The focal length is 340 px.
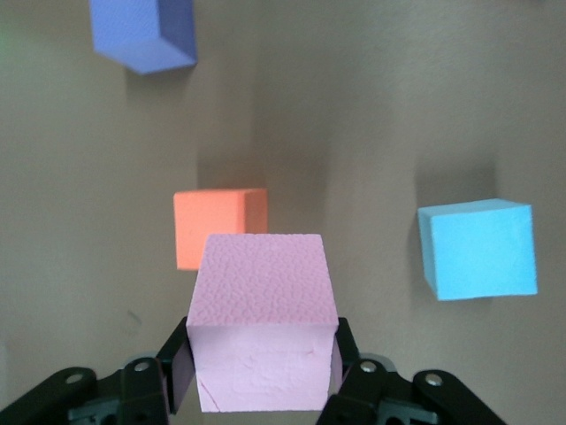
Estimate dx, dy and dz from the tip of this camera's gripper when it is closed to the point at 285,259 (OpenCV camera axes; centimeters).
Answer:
(1.0, -4.1, 0.3)

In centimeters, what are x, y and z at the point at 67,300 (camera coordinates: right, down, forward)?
(-24.5, 9.4, 38.1)

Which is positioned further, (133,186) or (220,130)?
(133,186)

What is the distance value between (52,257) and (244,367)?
336 mm

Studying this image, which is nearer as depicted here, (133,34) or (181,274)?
(133,34)

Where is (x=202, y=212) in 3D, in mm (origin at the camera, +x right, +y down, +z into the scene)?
(-65, -3, 267)

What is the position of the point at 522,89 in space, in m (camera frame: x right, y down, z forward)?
(0.183, -0.098, 0.262)

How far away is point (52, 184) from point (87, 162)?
0.051m

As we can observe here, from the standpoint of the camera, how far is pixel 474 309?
28.8cm

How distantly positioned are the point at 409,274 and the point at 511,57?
7.43 inches

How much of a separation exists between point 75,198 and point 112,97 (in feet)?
0.376

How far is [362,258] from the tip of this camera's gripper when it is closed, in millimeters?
162

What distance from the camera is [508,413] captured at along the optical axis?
0.291 metres

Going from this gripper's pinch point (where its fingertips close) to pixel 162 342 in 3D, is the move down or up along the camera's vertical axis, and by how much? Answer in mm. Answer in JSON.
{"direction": "down", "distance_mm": 71}

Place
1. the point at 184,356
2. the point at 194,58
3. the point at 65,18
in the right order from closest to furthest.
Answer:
1. the point at 184,356
2. the point at 194,58
3. the point at 65,18

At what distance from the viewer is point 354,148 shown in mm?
295

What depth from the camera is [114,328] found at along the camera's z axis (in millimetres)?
371

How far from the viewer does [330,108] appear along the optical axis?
0.296m

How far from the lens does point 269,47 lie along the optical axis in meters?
0.301

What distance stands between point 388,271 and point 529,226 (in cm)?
11.3

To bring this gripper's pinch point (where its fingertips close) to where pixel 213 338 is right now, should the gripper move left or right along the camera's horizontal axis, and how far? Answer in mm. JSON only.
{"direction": "left", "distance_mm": 19}

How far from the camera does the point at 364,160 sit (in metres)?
0.294

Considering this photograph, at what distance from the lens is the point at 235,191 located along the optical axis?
0.863 ft

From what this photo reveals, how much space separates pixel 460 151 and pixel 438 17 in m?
0.108

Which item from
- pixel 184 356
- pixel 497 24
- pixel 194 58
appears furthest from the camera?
pixel 194 58

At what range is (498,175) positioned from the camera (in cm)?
27.3
